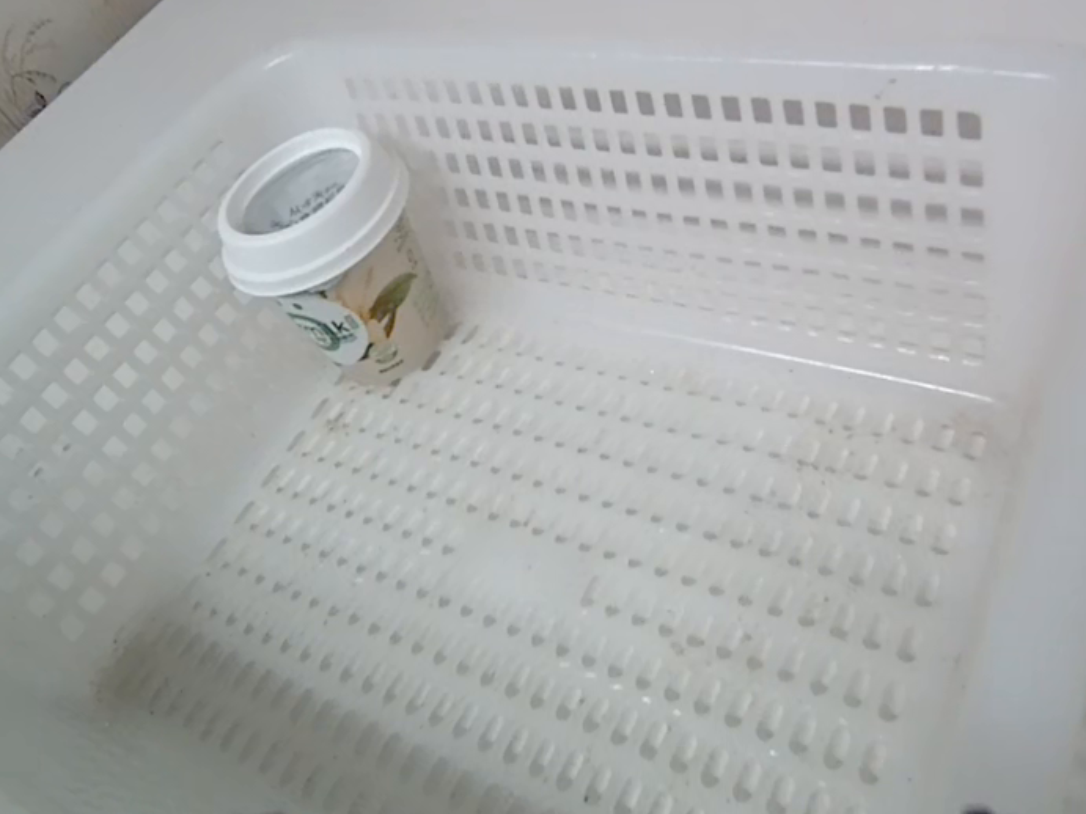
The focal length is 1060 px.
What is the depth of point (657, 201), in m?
0.371
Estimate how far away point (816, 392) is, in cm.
36.0
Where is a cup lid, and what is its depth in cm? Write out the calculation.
Position in the image: (313, 206)
Opposite edges: (225, 270), (388, 152)
Span in pixels = sqrt((388 - 225)**2 + (270 - 152)**2) = 201 px
True span ~ 7.0 cm
Distance = focal length * true span / span in pixels = 1060 * 7.0 / 201 = 36.9 cm
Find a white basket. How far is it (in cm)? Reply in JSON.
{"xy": [627, 618], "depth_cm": 32.5}
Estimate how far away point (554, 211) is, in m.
0.397
